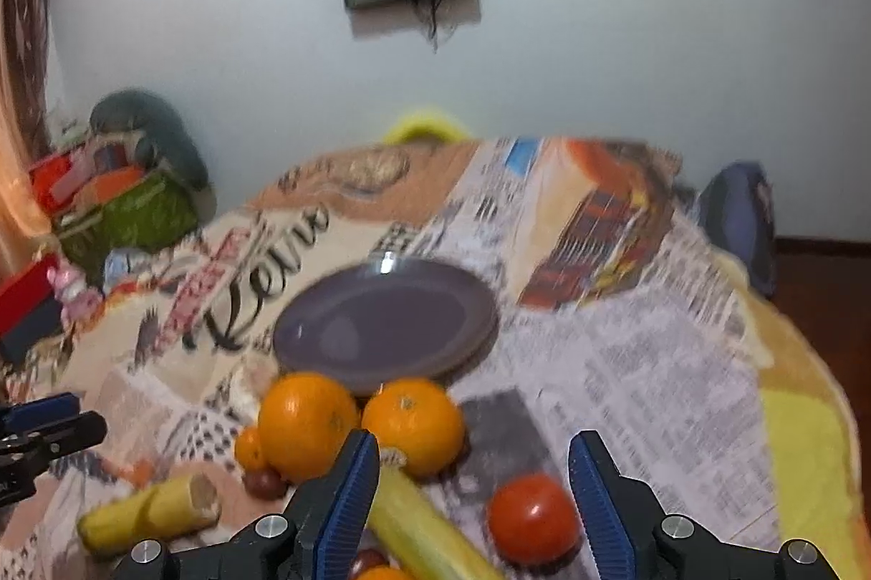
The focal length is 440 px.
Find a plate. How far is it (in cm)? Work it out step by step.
Location: (385, 319)
Edges: (272, 348), (497, 303)
Apparent size = √((497 - 272)² + (348 - 303)²) = 229 px
Real size ≈ 19.3 cm
Depth = focal length × real size / apparent size = 440 × 19.3 / 229 = 37.1 cm
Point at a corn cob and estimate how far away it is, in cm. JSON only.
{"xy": [441, 558], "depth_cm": 18.5}
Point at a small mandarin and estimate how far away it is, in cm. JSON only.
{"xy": [249, 449], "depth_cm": 25.5}
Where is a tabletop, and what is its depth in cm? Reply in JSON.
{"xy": [663, 376], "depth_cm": 30.3}
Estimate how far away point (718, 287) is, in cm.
37.4
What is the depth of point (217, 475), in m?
0.257
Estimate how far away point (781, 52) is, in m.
1.000
